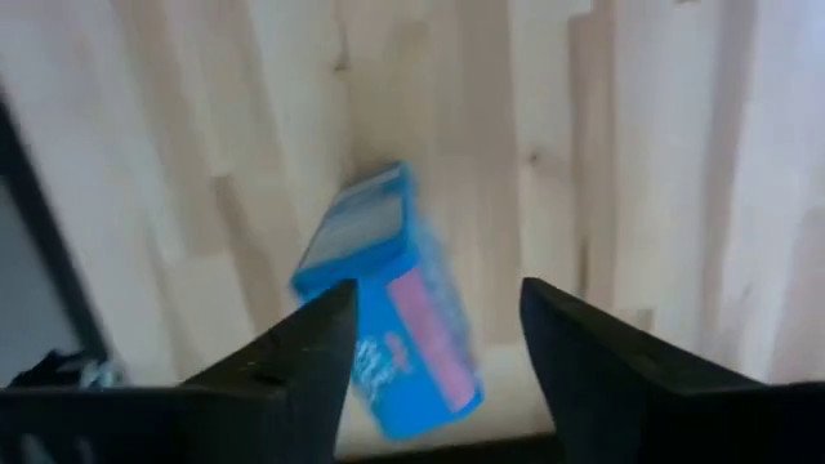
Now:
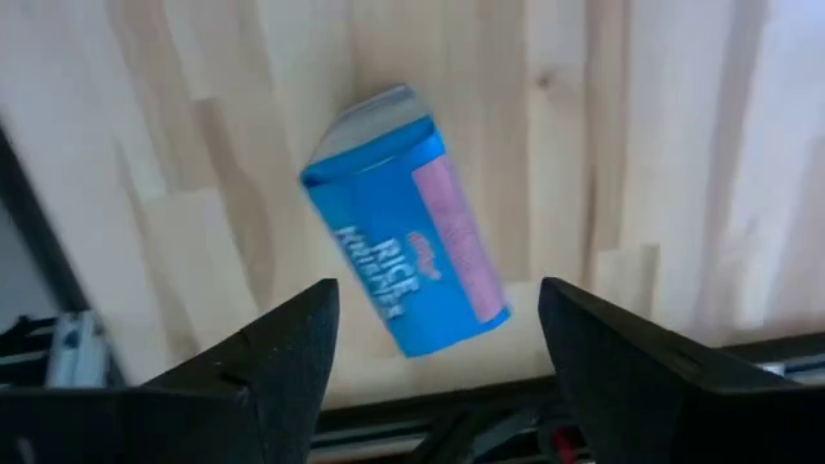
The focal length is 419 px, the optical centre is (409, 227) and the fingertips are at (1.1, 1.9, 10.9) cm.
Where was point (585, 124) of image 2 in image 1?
[575, 194]
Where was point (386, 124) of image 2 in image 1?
[368, 234]
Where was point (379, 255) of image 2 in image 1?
[359, 352]
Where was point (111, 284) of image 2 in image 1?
[132, 335]
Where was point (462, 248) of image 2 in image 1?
[435, 343]
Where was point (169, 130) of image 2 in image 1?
[189, 202]
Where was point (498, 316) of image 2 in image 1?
[470, 403]
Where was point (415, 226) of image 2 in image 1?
[392, 327]
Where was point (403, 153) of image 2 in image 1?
[381, 266]
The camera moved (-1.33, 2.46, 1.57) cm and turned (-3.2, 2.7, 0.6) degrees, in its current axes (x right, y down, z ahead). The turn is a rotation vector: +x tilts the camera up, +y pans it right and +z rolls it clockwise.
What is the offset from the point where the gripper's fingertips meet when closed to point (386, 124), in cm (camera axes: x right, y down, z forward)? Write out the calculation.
Match in image 1: (368, 234)
Lens distortion: small
Corrected for the turn = (368, 234) rotated by (3.2, -2.7, -0.6) degrees = (348, 211)
Disparity in y = 211 - 124 = 87 px
Pixels from centre = 211 - 227 = -16 px
Depth = (focal length × move down - pixels from centre × move ahead) / disparity = (419 × 2.46 - (-16) × 1.57) / 87 = (1030.74 - (-25.12)) / 87 = 1055.86 / 87 = 12.1 cm
Right of the camera = (x - centre x) × depth / focal length = (386 - 409) × 12.1 / 419 = -0.7 cm
Down from the camera = (y - centre y) × depth / focal length = (124 - 227) × 12.1 / 419 = -3.0 cm
From the fingertips = (right, down, depth) - fingertips = (-0.7, -3.0, 12.1) - (1.1, 1.9, 10.9) = (-1.8, -4.9, 1.2) cm
Would closing now pinch that exact spot? no
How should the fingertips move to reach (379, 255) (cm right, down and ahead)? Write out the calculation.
Match in image 1: (359, 352)
Lens distortion: small
Corrected for the turn = (359, 352) rotated by (3.2, -2.7, -0.6) degrees = (341, 328)
Disparity in y = 328 - 255 = 73 px
Pixels from centre = 328 - 227 = 101 px
Depth = (focal length × move down - pixels from centre × move ahead) / disparity = (419 × 2.46 - 101 × 1.57) / 73 = (1030.74 - 158.57) / 73 = 872.17 / 73 = 11.9 cm
Right of the camera = (x - centre x) × depth / focal length = (379 - 409) × 11.9 / 419 = -0.9 cm
Down from the camera = (y - centre y) × depth / focal length = (255 - 227) × 11.9 / 419 = 0.8 cm
From the fingertips = (right, down, depth) - fingertips = (-0.9, 0.8, 11.9) - (1.1, 1.9, 10.9) = (-2.0, -1.1, 1.0) cm
Would closing now pinch that exact spot? maybe
